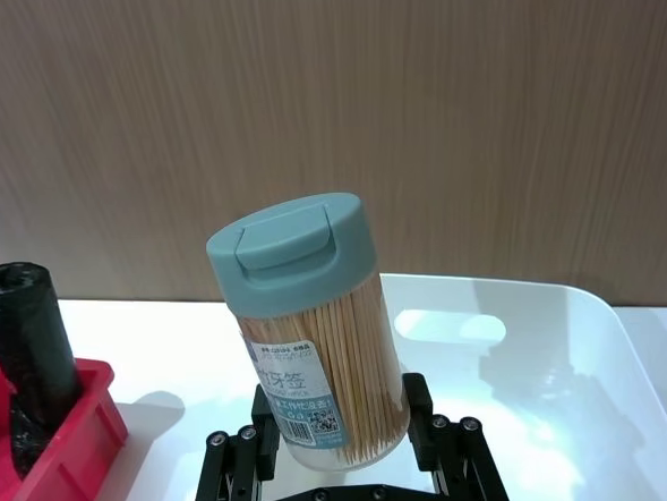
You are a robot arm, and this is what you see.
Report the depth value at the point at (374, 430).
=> About 5.1 inches.
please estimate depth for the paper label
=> About 4.8 inches.
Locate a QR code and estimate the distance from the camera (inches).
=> (330, 427), 5.0 inches
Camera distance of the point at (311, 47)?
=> About 13.7 inches.
